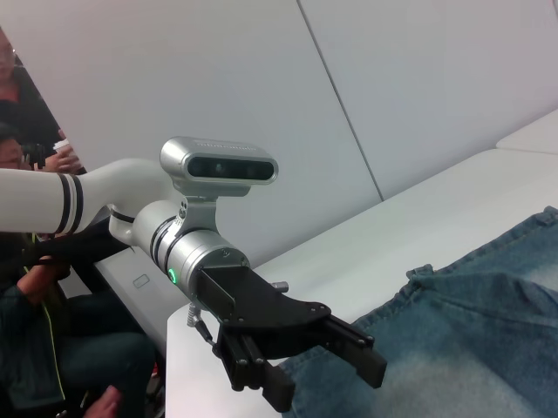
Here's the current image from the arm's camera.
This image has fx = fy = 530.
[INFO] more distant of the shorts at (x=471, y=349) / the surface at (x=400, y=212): the surface at (x=400, y=212)
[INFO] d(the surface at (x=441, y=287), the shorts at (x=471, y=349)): 85 mm
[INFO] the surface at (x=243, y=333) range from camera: 344 mm
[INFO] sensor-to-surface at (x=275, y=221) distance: 860 mm
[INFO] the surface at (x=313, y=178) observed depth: 855 mm
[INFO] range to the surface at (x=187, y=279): 424 mm
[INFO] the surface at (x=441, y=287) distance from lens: 506 mm
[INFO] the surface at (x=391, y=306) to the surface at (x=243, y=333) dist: 232 mm
